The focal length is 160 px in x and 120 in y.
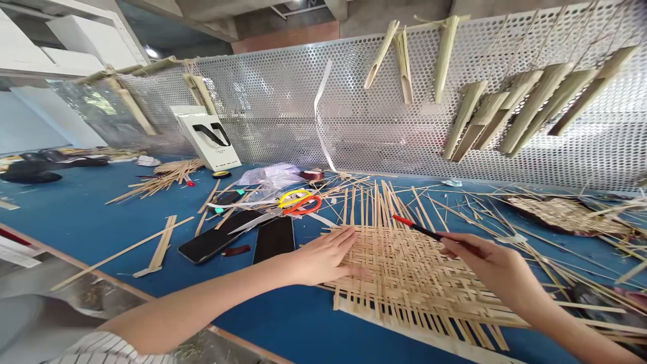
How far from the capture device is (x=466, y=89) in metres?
0.397

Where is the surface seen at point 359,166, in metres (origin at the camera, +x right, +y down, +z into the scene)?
(0.138, -0.086, 0.660)

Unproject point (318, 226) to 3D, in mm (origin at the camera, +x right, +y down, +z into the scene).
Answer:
(-18, 136, 366)

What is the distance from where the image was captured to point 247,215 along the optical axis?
0.401 m

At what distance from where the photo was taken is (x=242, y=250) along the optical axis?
0.316 meters

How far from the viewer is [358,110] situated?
58.3 cm

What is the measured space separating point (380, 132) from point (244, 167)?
0.653 m

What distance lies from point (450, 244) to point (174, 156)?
4.908ft

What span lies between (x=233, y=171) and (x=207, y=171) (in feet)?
0.406

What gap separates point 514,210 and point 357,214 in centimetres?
40.7

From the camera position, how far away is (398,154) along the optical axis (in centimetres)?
63.7

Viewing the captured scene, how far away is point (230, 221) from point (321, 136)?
463 mm

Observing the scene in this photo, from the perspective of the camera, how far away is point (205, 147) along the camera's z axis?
625 mm

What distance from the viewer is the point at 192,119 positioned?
555 mm

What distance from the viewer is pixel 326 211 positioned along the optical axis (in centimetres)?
42.0

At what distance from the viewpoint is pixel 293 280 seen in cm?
21.9

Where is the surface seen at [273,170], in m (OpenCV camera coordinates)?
(-0.181, -0.053, 0.544)

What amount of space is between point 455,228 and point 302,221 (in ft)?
1.143
